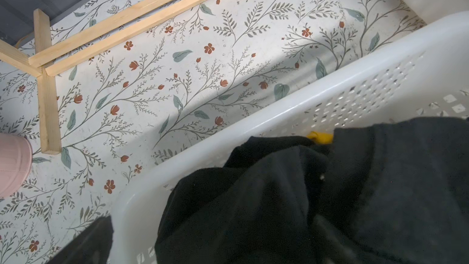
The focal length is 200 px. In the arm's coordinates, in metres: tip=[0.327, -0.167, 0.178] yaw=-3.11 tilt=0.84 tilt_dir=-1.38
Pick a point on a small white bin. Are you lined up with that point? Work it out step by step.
Small white bin: at (432, 74)
Going straight down, the gripper lands at: (233, 205)
Offset right in the picture: about 0.192 m
Offset up in the picture: about 0.108 m
Picture right, in the arm's axes = (cos(yaw), sin(yaw)) = (cos(-3.11), sin(-3.11)) = (-1.000, -0.032)
Picture up, in the arm's axes = (-sin(yaw), cos(yaw)) = (0.032, -1.000)
Move = offset right * picture right + offset up * picture up = 0.192 * (-1.000, -0.032) + 0.108 * (0.032, -1.000) = (-0.189, -0.114) m
Target = tip + move = (0.327, -0.167) + (-0.189, -0.114) = (0.138, -0.281) m
Distance to move = sqrt((-0.189)^2 + (-0.114)^2) = 0.221 m
Lined up (within 0.02 m)? 0.221 >= 0.02, so no
